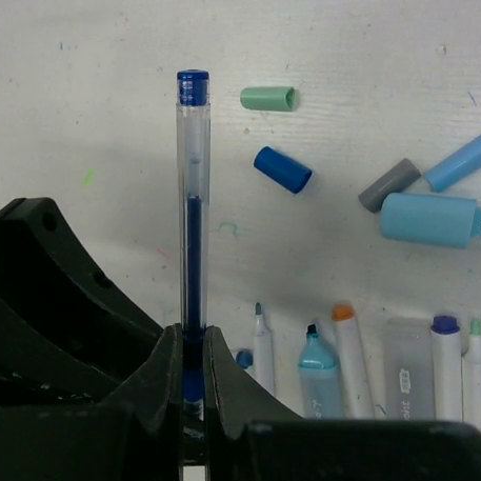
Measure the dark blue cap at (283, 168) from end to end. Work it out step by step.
True size ≈ 3.3 cm
Edge pixels: (258, 152), (306, 184)
Size in the image = √((306 − 258)² + (184 − 152)²) = 58 px
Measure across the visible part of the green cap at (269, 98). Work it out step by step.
True size ≈ 3.1 cm
Edge pixels: (240, 98), (294, 98)
Size in the image = 294 − 240 = 54 px
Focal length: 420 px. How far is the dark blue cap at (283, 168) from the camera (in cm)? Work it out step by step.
Depth = focal length × true size ÷ size in the image = 420 × 3.3 ÷ 58 = 23.9 cm
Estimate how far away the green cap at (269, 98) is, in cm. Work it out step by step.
Depth = focal length × true size ÷ size in the image = 420 × 3.1 ÷ 54 = 24.1 cm
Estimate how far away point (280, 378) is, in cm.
27.2
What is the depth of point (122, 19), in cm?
30.0
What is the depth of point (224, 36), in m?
0.257
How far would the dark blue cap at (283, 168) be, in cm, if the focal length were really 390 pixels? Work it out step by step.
Depth = focal length × true size ÷ size in the image = 390 × 3.3 ÷ 58 = 22.2 cm
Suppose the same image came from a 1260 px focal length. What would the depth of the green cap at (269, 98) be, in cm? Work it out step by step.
Depth = focal length × true size ÷ size in the image = 1260 × 3.1 ÷ 54 = 72.3 cm
